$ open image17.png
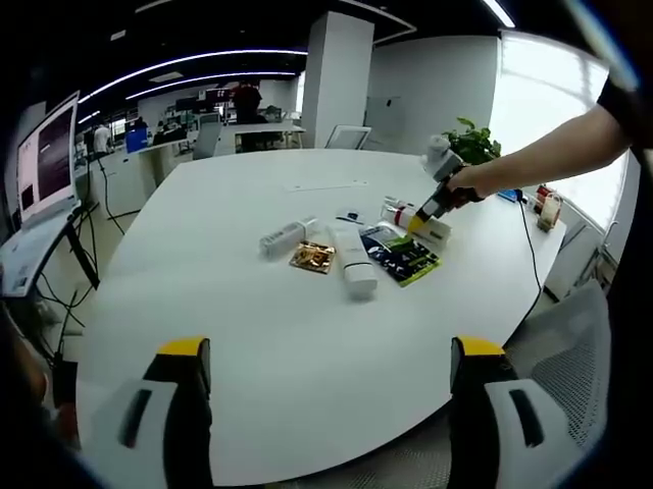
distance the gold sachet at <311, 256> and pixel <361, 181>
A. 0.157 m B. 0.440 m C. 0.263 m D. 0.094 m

B

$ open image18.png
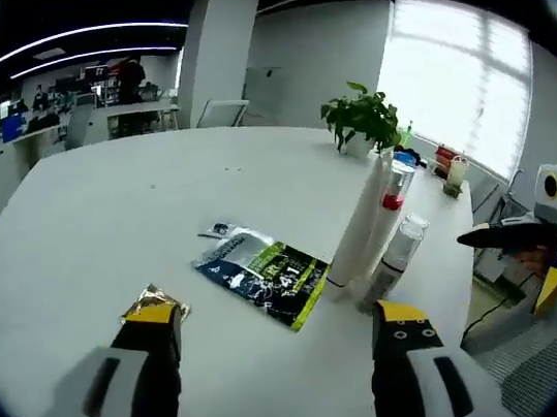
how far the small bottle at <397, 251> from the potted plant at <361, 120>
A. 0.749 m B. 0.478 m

A

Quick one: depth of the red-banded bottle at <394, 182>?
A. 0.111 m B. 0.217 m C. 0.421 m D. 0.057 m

B

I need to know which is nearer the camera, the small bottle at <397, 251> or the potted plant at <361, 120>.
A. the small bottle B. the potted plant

A

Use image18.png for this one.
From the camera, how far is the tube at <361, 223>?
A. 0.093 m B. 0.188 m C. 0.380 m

B

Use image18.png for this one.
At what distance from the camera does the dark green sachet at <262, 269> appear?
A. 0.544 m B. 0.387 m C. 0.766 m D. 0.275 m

D

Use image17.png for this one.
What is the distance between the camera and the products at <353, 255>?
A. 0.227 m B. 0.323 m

B

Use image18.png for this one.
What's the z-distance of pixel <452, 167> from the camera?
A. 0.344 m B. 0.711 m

B

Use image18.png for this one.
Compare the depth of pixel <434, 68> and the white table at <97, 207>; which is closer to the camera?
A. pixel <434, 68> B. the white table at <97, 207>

B

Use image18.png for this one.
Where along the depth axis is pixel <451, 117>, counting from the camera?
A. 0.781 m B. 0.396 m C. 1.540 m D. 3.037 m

C

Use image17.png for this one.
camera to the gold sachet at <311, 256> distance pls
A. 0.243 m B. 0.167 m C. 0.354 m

C

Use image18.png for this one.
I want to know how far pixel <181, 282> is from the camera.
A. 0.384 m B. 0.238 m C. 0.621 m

B

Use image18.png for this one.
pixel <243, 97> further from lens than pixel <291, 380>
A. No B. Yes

B

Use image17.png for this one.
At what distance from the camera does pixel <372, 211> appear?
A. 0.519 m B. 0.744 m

A

